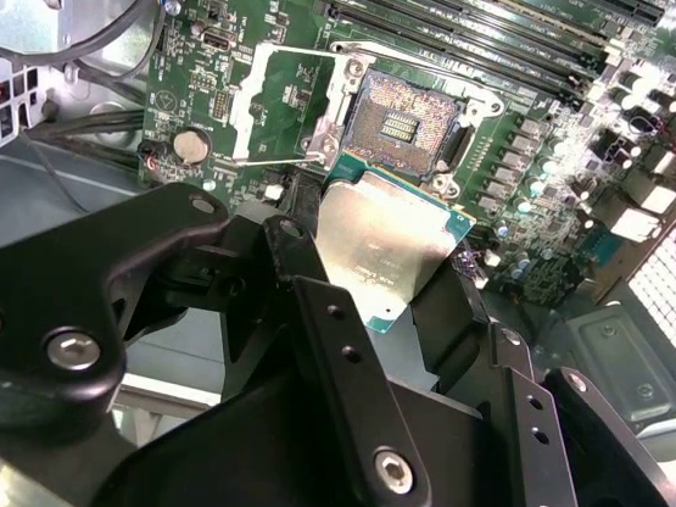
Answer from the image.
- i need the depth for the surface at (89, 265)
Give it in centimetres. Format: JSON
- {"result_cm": 8}
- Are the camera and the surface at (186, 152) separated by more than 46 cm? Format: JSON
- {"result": false}
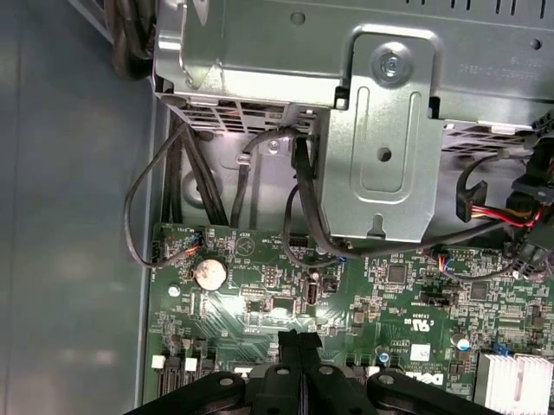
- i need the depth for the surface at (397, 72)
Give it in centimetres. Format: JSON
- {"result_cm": 14}
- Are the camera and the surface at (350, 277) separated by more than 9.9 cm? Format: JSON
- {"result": true}
